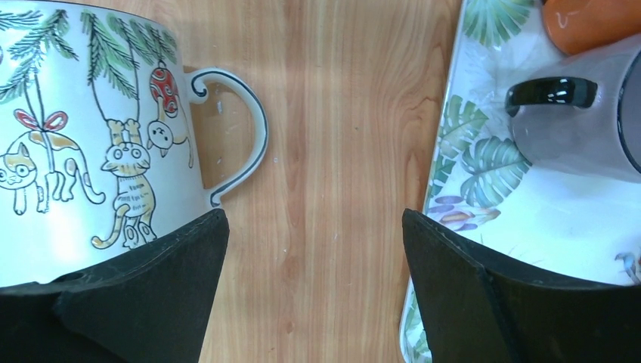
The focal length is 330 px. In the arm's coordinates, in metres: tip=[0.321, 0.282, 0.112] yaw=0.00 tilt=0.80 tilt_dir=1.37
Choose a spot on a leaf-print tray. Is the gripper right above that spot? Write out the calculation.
Leaf-print tray: pixel (503, 200)
Going straight down, the gripper lands at: (284, 191)
Gap right in the picture ≈ 0.176 m
Gap up in the picture ≈ -0.011 m
Picture right, in the arm's axes = (cos(yaw), sin(yaw)) = (cos(0.00), sin(0.00)) = (1.000, 0.000)
Picture up, in the arm's axes = (-sin(yaw), cos(yaw)) = (0.000, 1.000)
Move = gap right × picture right + gap up × picture up = 0.176 × (1.000, 0.000) + (-0.011) × (0.000, 1.000) = (0.176, -0.011) m
Target = tip + move = (0.321, 0.282) + (0.176, -0.011) = (0.497, 0.271) m
Length of the move = √(0.176² + (-0.011)²) = 0.176 m
Lined up (within 0.02 m)? 0.176 ≥ 0.02, so no
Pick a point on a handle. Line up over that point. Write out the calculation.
Handle: pixel (208, 75)
Going straight down, the gripper lands at: (284, 191)
Gap right in the picture ≈ -0.049 m
Gap up in the picture ≈ 0.079 m
Picture right, in the arm's axes = (cos(yaw), sin(yaw)) = (cos(0.00), sin(0.00)) = (1.000, 0.000)
Picture up, in the arm's axes = (-sin(yaw), cos(yaw)) = (0.000, 1.000)
Move = gap right × picture right + gap up × picture up = -0.049 × (1.000, 0.000) + 0.079 × (0.000, 1.000) = (-0.049, 0.079) m
Target = tip + move = (0.321, 0.282) + (-0.049, 0.079) = (0.272, 0.361) m
Length of the move = √((-0.049)² + 0.079²) = 0.093 m
Lined up before moving (within 0.02 m)? 0.093 ≥ 0.02, so no
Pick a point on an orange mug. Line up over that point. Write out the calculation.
Orange mug: pixel (588, 24)
Going straight down, the gripper lands at: (284, 191)
Gap right in the picture ≈ 0.200 m
Gap up in the picture ≈ 0.114 m
Picture right, in the arm's axes = (cos(yaw), sin(yaw)) = (cos(0.00), sin(0.00)) = (1.000, 0.000)
Picture up, in the arm's axes = (-sin(yaw), cos(yaw)) = (0.000, 1.000)
Move = gap right × picture right + gap up × picture up = 0.200 × (1.000, 0.000) + 0.114 × (0.000, 1.000) = (0.200, 0.114) m
Target = tip + move = (0.321, 0.282) + (0.200, 0.114) = (0.521, 0.396) m
Length of the move = √(0.200² + 0.114²) = 0.230 m
Lined up before moving (within 0.02 m)? 0.230 ≥ 0.02, so no
